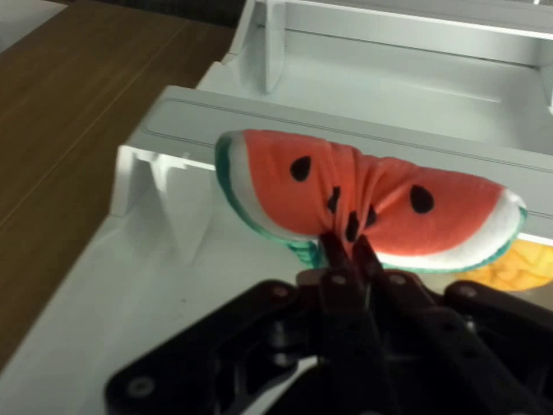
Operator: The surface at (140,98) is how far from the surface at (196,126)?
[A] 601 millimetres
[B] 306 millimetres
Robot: A
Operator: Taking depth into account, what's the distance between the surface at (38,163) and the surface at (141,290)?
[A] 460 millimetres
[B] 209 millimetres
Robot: A
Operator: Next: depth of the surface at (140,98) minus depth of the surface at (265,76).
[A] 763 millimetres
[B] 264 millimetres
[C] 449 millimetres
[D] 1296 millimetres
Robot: B
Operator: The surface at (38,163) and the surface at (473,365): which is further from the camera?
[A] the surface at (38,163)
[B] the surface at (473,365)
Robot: A
